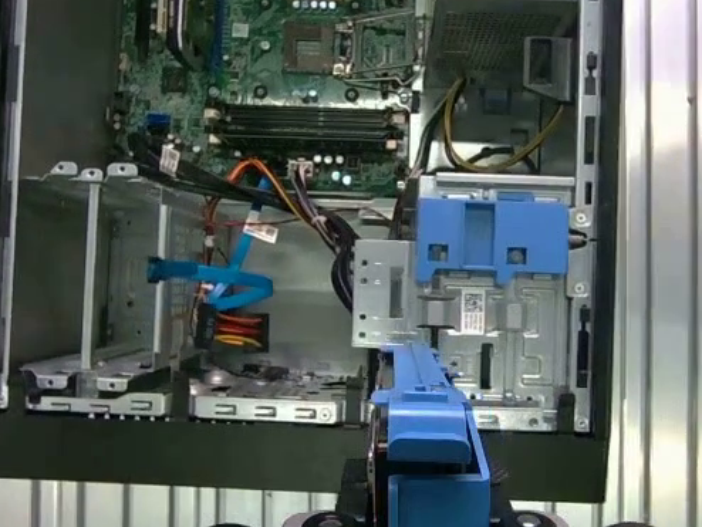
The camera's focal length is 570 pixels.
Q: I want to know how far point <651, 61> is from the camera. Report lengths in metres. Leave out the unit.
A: 0.470
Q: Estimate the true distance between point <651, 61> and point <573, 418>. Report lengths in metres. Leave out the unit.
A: 0.339
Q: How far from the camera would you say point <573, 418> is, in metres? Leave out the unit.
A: 0.298
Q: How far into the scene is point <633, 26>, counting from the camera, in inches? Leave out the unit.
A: 18.6
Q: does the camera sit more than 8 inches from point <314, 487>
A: yes
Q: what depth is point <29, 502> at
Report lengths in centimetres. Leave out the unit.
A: 49.4
